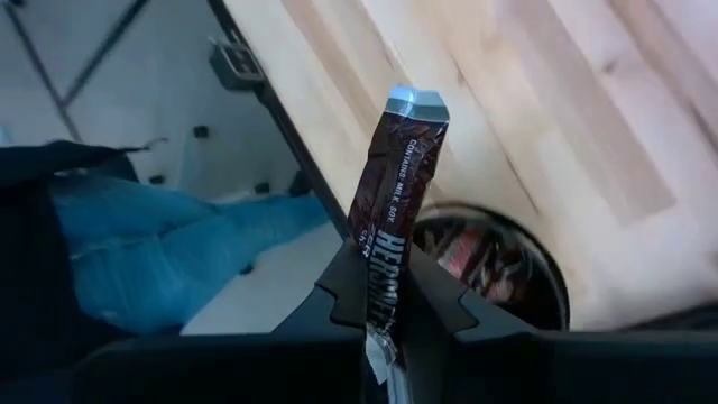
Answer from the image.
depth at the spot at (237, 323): 170.2 cm
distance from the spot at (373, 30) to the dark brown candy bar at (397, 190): 33.4 cm
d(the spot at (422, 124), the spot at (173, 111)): 183.8 cm
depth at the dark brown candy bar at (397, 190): 8.4 cm
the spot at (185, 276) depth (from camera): 72.0 cm
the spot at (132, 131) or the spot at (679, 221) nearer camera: the spot at (679, 221)
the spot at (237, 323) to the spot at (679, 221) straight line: 172.7 cm
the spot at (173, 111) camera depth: 166.0 cm
